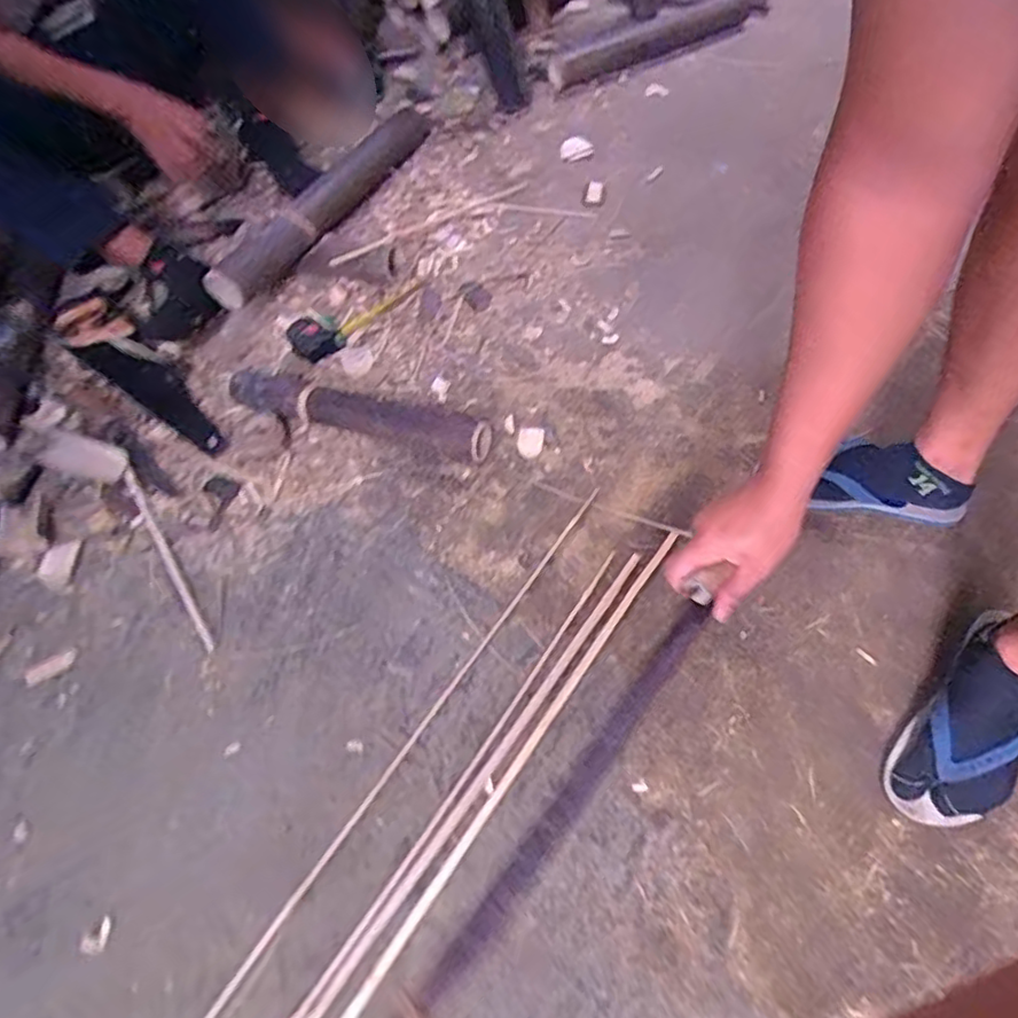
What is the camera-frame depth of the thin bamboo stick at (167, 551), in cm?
90.9
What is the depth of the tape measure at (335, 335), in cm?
110.8
